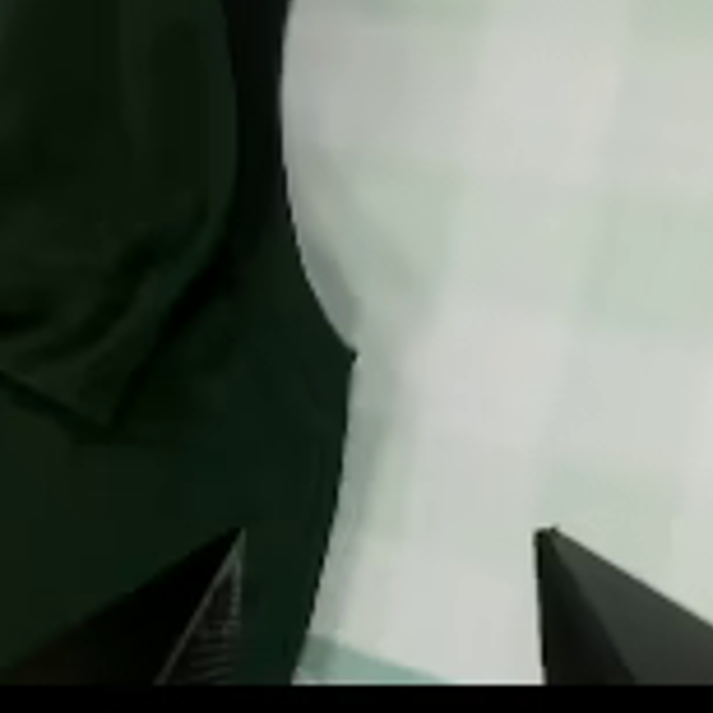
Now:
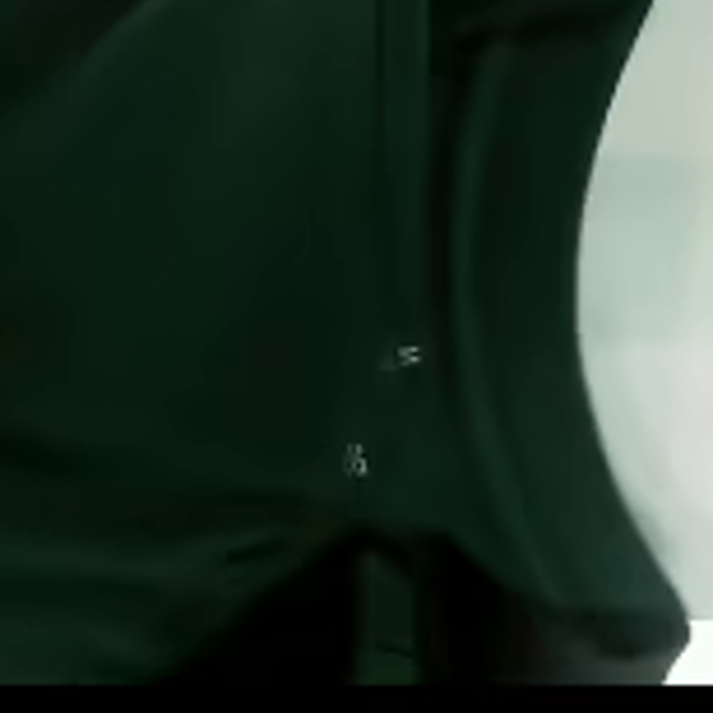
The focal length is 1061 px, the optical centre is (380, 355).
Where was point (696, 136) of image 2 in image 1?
out of view
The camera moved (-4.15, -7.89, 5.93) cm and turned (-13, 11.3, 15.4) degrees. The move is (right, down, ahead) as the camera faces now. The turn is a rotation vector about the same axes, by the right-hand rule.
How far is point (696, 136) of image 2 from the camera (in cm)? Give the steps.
Same point in image 1: out of view, so can't triangulate
Estimated depth ≈ 20.6 cm
